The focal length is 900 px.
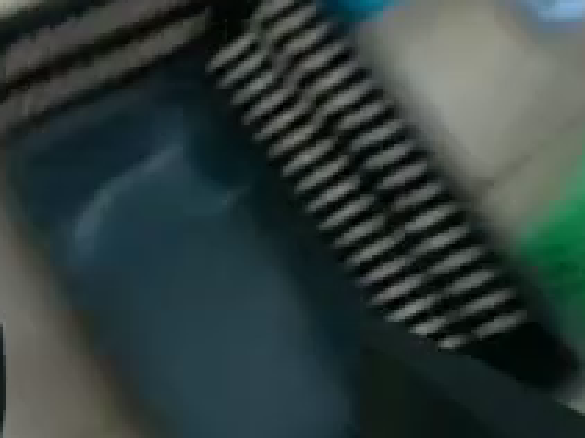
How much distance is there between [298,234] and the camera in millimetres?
284

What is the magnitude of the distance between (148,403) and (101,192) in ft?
0.204

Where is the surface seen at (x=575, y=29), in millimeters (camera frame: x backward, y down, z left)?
(-375, -74, -106)

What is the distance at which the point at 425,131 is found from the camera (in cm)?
25.0

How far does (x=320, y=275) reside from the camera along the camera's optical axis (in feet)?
0.928

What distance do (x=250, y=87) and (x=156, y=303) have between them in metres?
0.073

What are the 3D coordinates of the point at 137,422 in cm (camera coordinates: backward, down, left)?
(-24.2, 5.5, 4.3)

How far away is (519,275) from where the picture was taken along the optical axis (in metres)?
0.249

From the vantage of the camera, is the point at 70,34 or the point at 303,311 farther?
the point at 303,311

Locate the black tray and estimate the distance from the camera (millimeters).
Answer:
(234, 248), 273 millimeters

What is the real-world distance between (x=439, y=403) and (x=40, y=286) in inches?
6.86

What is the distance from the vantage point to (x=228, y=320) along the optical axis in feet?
0.869

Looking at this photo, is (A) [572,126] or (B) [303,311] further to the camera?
(A) [572,126]

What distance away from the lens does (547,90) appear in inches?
14.03

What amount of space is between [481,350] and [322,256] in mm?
53

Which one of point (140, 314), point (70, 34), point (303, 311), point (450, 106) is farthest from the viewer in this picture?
point (450, 106)

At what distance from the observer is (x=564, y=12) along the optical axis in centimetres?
35.6

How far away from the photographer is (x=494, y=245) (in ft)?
0.819
